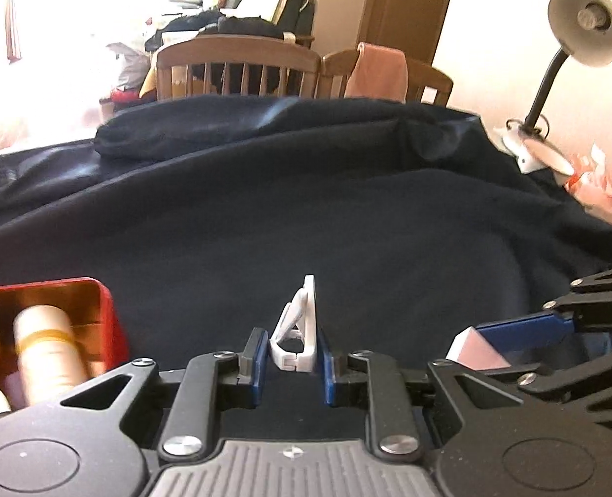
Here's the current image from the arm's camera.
Input: distance from camera to the box located at (111, 314)?
Output: I'd say 8.2 in.
Input: I'd like the distance from the camera to the cream bottle located at (47, 354).
Output: That's 7.0 in.
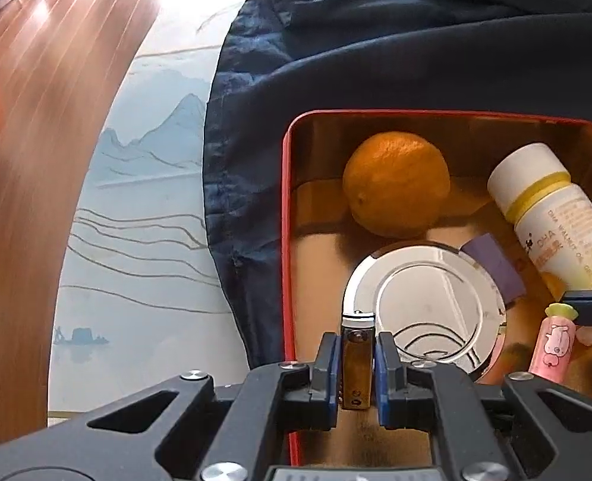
Input: distance from camera to the purple block located at (495, 266)?
Output: I'd say 8.1 in.
Input: I'd like the distance from the camera to the spot at (564, 34).
Output: That's 11.6 in.
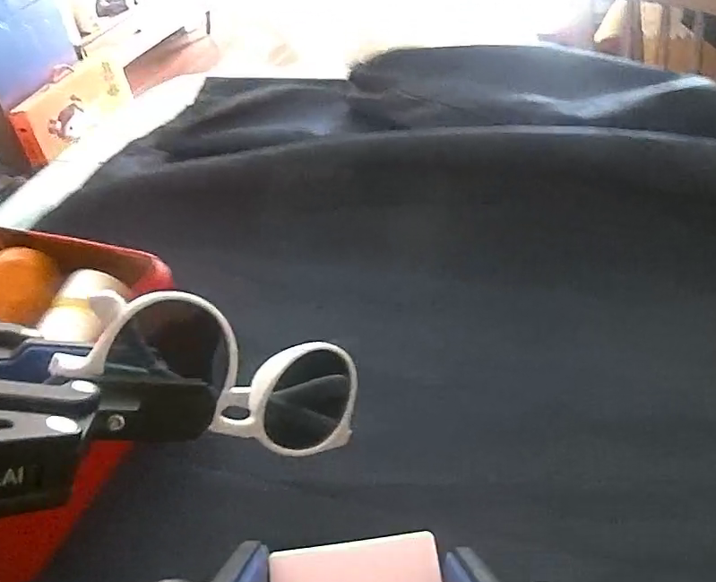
Input: distance from camera to the dark blue cloth located at (643, 349)?
Output: I'd say 12.6 in.
Input: I'd like the distance from the camera to the sunglasses located at (298, 398).
Output: That's 9.2 in.
